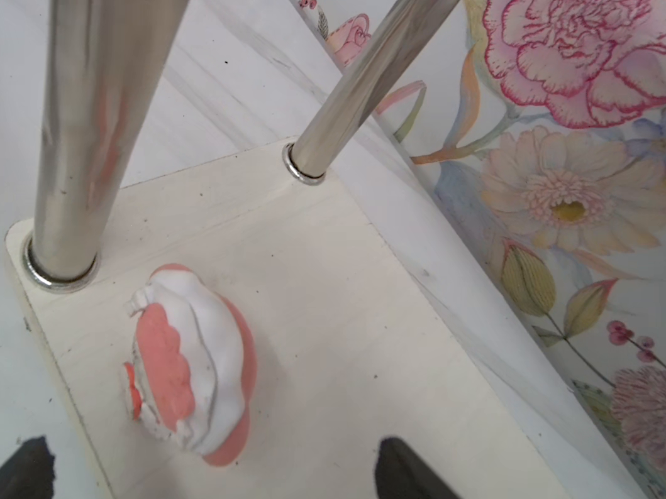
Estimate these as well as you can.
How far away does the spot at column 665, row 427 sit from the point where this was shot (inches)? ~18.4 inches
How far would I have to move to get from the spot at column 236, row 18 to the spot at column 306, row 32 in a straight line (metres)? ~0.094 metres
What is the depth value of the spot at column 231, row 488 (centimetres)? ~15.8 centimetres
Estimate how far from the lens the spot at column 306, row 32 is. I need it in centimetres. ~48.9 centimetres
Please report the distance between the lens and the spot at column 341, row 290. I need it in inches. ~9.5 inches
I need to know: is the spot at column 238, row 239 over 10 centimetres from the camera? yes
